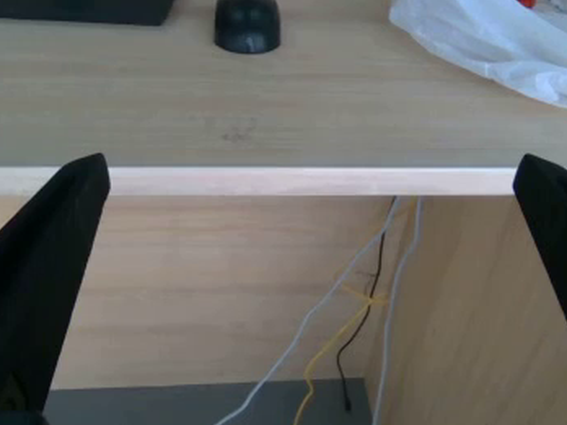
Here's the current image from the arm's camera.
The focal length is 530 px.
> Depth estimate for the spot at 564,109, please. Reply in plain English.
The distance from the camera to the spot at 564,109 is 34.6 cm.
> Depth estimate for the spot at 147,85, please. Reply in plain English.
The distance from the camera to the spot at 147,85 is 33.9 cm.
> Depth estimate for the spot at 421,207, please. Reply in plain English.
The distance from the camera to the spot at 421,207 is 84.4 cm.
